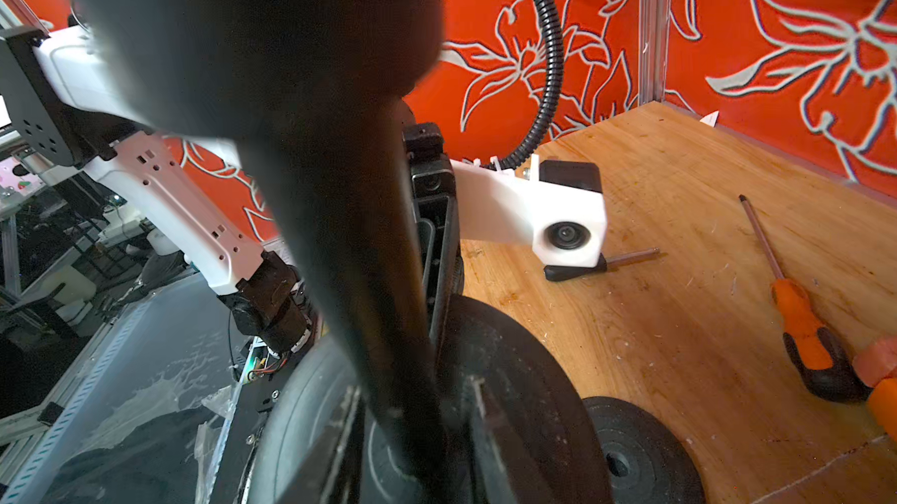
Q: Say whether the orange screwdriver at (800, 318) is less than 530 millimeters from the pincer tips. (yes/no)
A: Yes.
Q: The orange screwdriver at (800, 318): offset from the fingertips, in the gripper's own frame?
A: Right: 345 millimeters; down: 135 millimeters; forward: 171 millimeters.
